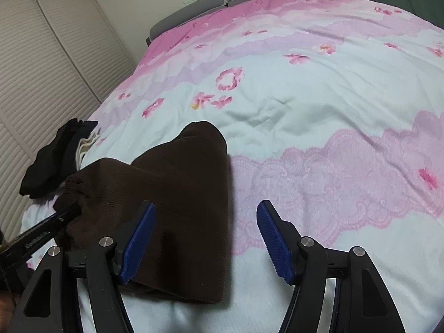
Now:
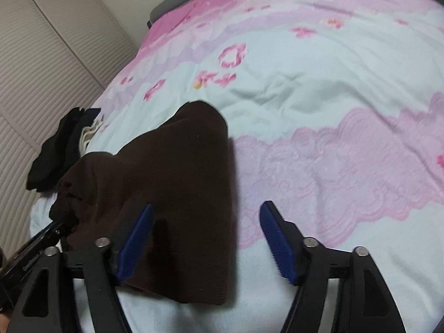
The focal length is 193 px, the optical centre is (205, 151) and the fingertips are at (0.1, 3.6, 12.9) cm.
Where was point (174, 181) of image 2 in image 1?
[175, 192]
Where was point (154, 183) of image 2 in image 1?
[157, 193]
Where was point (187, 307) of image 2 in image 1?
[181, 309]
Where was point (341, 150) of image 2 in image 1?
[326, 168]
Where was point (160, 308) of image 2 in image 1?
[155, 311]
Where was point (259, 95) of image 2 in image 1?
[252, 118]
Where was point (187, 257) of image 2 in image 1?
[186, 260]
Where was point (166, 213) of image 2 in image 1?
[168, 217]
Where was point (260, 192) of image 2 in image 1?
[251, 206]
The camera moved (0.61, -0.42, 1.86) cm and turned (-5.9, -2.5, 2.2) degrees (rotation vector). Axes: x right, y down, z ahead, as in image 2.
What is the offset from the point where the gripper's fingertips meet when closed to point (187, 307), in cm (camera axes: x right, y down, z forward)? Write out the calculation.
Same point in image 1: (181, 309)
Lens distortion: too large to triangulate
Depth by eye: about 12.4 cm
Right of the camera: about -1.6 cm
Down from the camera: about 13.3 cm
Offset = (right, down, depth) - fingertips = (-1.6, 13.3, 12.4) - (0.1, 3.6, 12.9) = (-1.7, 9.7, -0.5) cm
Between the fingers? no
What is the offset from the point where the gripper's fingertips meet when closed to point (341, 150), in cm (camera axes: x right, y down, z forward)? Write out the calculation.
Same point in image 1: (326, 168)
Lens distortion: too large to triangulate
Depth by eye: about 15.5 cm
Right of the camera: about 13.4 cm
Down from the camera: about 0.0 cm
Offset = (right, down, depth) - fingertips = (13.4, 0.0, 15.5) - (0.1, 3.6, 12.9) = (13.3, -3.6, 2.6) cm
Between the fingers? no
